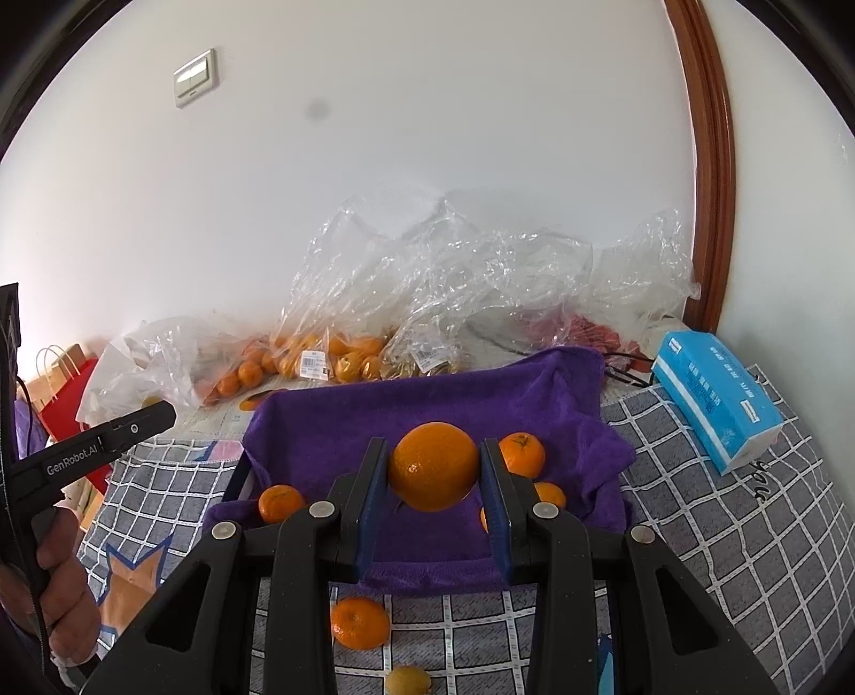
Do you know how wide the large orange @ (x=434, y=462) is in mm? Answer: 32 mm
ok so the blue tissue pack and the purple towel @ (x=307, y=438), which one is further away from the camera in this shot Answer: the purple towel
Compute the depth of the large orange @ (x=434, y=462) in camera coordinates. Answer in mm. Answer: 105 mm
